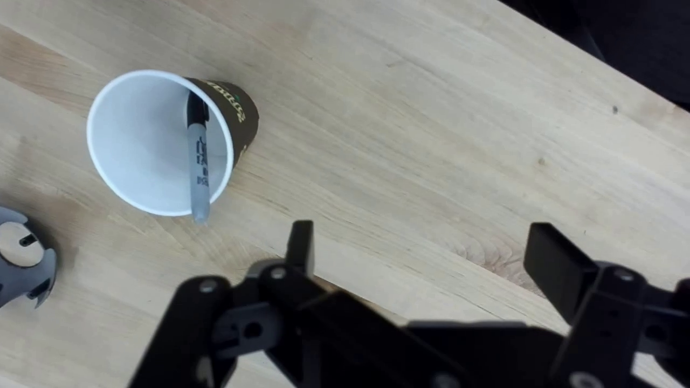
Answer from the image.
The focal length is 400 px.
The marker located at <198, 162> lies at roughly 10.0 inches from the camera.
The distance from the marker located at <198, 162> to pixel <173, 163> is 2.2 inches.
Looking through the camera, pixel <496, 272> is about 14.6 inches away.
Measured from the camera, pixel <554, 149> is 12.9 inches away.
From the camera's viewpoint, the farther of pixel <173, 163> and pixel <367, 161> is pixel <367, 161>.
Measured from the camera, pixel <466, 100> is 12.6 inches away.
